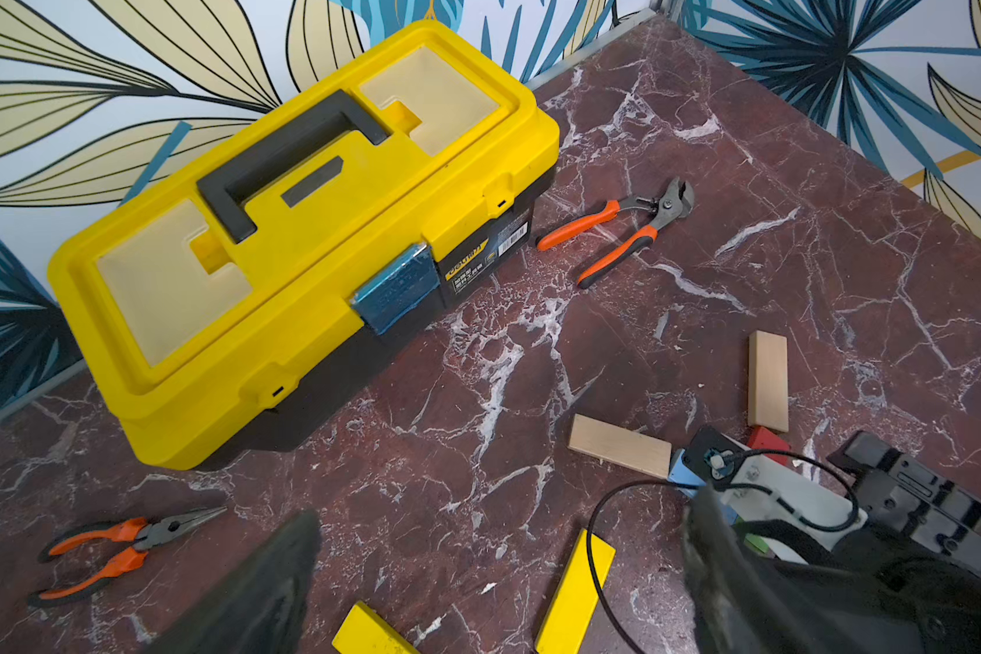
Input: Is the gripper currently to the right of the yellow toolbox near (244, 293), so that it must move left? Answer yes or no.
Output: yes
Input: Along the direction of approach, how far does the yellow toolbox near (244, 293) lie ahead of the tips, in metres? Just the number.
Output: 0.158
